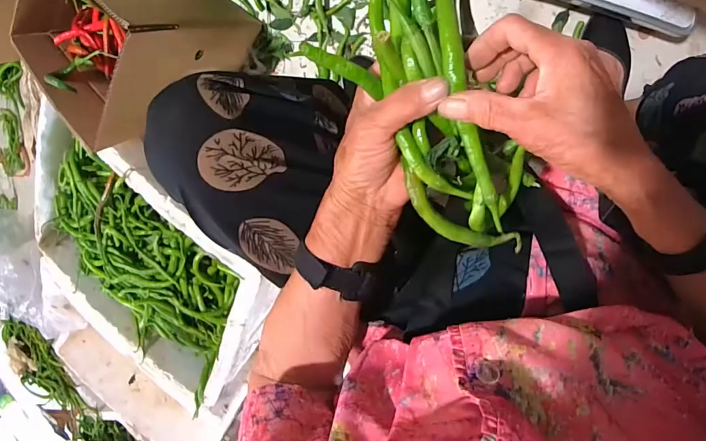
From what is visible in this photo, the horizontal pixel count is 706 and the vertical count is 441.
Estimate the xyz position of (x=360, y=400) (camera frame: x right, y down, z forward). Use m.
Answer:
(0.001, 0.119, 0.259)

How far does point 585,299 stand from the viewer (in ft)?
0.910

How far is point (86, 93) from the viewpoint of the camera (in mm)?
582

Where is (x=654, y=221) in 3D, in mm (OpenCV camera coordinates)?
(173, 6, 199)

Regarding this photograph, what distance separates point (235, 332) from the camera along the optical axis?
64.7 cm

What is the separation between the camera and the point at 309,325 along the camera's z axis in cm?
34.0

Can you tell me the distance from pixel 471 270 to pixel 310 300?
0.135 metres

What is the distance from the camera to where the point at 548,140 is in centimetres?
20.4

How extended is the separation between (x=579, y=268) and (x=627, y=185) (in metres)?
0.119

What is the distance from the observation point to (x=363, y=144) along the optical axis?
0.277 m

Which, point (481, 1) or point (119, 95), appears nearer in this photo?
point (119, 95)

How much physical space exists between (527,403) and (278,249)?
235mm

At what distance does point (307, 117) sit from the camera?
0.362 metres

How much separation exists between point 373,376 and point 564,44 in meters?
0.252

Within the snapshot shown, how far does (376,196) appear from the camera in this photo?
309mm

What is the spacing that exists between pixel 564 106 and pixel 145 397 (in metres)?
1.379

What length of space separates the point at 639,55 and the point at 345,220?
0.543 m

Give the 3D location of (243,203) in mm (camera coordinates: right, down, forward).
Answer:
(-88, -12, 327)

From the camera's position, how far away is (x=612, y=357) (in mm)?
206
